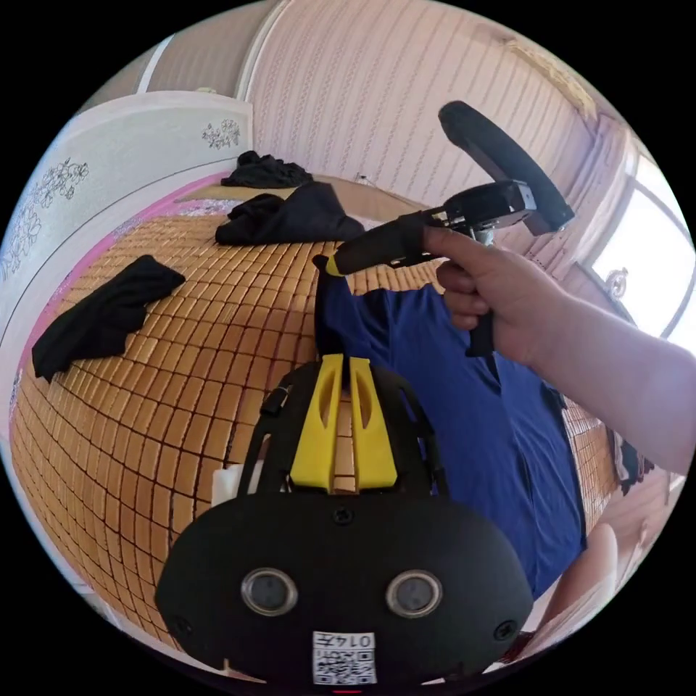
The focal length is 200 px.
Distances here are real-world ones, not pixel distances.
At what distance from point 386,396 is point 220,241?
21.77 inches

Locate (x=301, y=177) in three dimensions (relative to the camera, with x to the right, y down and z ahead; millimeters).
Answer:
(-318, -1149, 994)

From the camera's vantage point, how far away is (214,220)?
1.643 ft

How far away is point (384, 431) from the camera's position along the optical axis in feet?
0.25

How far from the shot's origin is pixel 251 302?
1.053 ft

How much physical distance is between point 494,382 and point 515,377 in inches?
4.09

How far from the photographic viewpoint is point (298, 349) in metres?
0.29

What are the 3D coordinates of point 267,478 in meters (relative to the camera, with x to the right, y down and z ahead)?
(-0.028, 0.041, 0.058)

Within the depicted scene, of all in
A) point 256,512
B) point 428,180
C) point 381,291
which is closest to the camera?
point 256,512

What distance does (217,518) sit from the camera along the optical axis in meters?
0.04

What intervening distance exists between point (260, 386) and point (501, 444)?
1.306 ft

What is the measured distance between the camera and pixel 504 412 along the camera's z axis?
323 mm

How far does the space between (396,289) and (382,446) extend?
0.44m

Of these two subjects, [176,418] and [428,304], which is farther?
[428,304]

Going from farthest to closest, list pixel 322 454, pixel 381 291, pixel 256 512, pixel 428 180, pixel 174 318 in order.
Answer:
pixel 428 180 > pixel 381 291 > pixel 174 318 > pixel 322 454 > pixel 256 512

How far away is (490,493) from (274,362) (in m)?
0.38

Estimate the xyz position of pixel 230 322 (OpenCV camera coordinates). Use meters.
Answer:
(-0.192, -0.052, 0.290)

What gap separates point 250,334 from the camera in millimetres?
286

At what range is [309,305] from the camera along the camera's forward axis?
34.9cm

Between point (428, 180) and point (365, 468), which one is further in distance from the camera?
point (428, 180)

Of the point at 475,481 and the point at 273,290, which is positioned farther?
the point at 273,290

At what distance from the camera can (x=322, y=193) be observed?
0.45 metres

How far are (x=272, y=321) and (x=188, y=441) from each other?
211 millimetres
